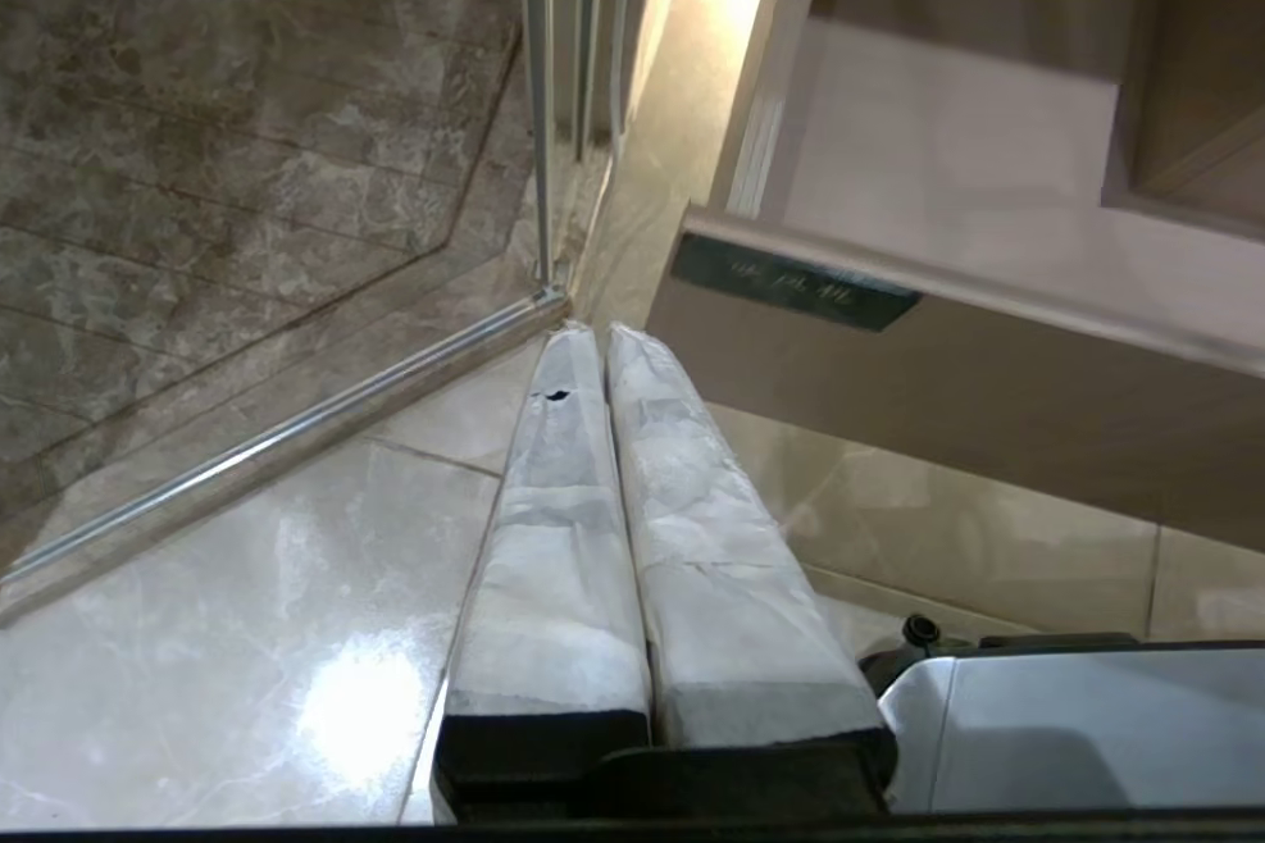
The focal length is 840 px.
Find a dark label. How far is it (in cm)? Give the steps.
Pixel: (854, 300)
Edge pixels: (676, 252), (904, 313)
Span in the image = √((904 − 676)² + (313 − 252)²) = 236 px
Real span ≈ 9.3 cm
Depth = focal length × real span ÷ span in the image = 840 × 9.3 ÷ 236 = 33.1 cm
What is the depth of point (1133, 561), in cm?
72.5
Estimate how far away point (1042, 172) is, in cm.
53.5
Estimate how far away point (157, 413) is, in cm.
72.9
